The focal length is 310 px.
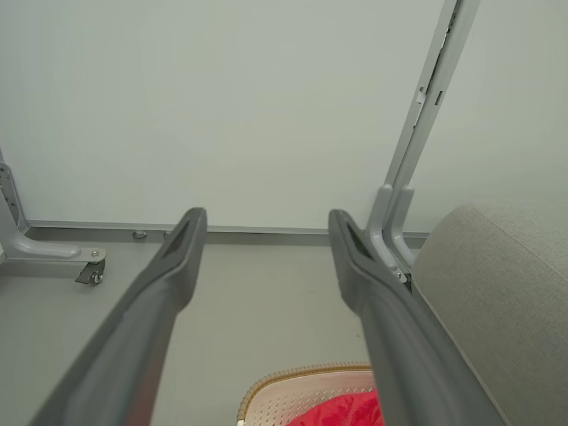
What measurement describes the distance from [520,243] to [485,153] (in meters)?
0.449

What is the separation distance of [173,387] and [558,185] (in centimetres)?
123.9

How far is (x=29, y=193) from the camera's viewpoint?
2.267ft

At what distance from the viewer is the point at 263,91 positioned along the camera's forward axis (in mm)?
681

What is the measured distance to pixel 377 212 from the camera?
0.917m

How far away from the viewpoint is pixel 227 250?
35.16 inches

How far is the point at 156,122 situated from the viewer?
667 mm

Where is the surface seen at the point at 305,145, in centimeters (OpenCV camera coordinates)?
(5.4, -16.9, 77.2)

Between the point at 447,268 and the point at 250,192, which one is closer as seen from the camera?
the point at 447,268

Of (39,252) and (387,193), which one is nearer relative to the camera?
(39,252)

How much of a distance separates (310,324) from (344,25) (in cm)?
66.0

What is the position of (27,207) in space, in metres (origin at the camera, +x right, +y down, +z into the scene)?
(-0.642, -0.014, 0.707)

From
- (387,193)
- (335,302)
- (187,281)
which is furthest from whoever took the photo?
(387,193)

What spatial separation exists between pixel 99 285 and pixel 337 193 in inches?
25.78

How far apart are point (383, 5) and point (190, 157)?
1.763 feet

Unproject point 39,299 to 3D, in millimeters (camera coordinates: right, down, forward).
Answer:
(-547, 195, 641)

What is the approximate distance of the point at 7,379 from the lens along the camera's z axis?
1.634ft

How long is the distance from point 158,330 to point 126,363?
0.036ft

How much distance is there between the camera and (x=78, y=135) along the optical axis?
64.4 cm

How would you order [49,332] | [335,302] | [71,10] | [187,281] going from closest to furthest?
[187,281], [71,10], [49,332], [335,302]

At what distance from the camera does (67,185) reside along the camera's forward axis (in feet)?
2.296

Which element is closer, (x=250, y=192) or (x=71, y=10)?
(x=71, y=10)

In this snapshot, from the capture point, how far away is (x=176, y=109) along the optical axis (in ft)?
2.173
